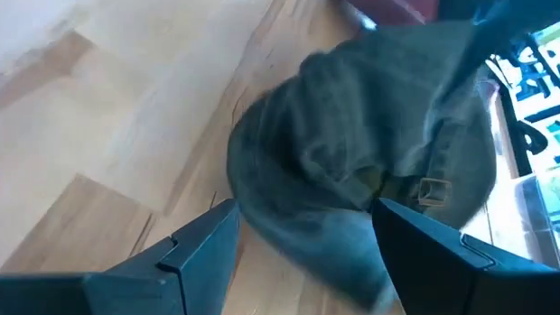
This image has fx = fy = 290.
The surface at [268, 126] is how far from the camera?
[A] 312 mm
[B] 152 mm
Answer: B
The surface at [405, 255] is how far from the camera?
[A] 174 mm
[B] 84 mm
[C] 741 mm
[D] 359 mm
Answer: B
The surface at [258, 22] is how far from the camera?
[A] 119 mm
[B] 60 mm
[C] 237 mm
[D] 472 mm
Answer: C
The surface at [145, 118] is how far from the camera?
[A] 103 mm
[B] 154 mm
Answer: B
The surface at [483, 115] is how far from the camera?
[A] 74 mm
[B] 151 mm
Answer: B
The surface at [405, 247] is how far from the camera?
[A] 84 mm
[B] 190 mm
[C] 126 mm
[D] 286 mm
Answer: A
